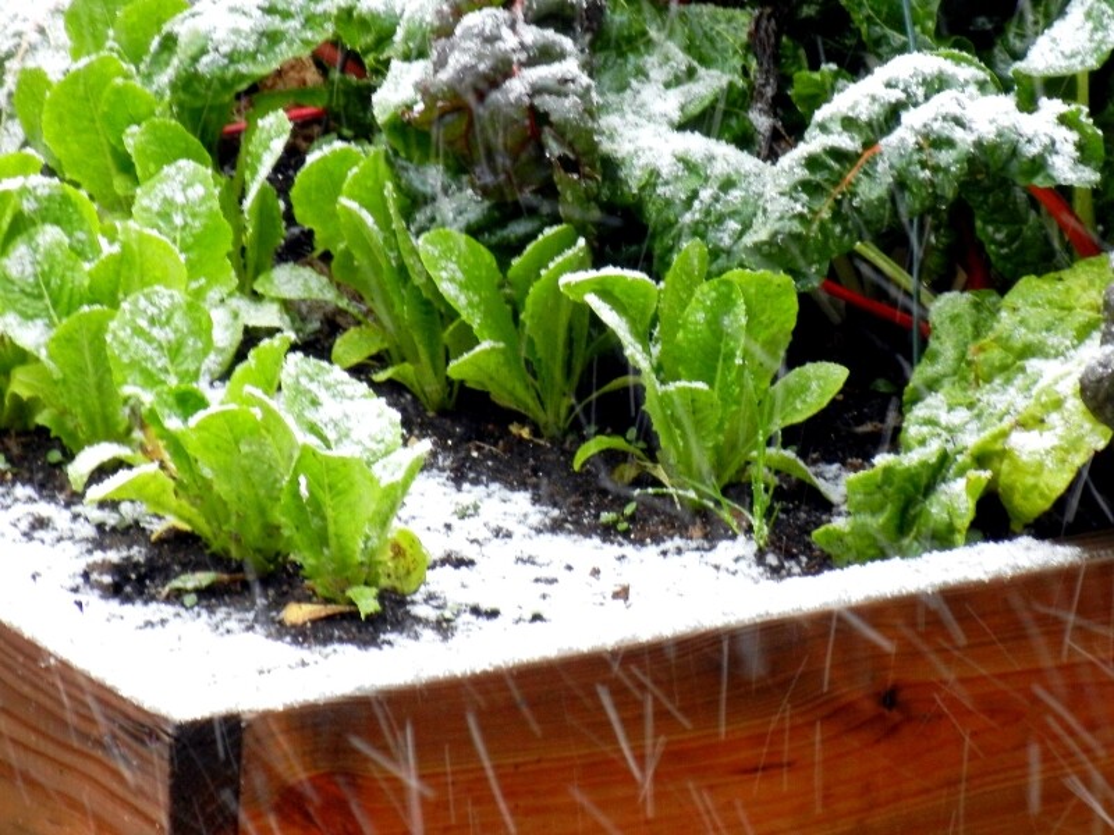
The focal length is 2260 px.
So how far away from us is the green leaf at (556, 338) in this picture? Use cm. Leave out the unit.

136.0

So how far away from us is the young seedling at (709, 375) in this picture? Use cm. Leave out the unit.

127.4

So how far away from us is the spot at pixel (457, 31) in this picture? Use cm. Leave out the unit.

135.0

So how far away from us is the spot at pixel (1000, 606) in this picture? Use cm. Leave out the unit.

114.6

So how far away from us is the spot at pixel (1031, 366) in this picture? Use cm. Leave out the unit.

124.7

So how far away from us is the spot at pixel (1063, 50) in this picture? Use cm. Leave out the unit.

124.9

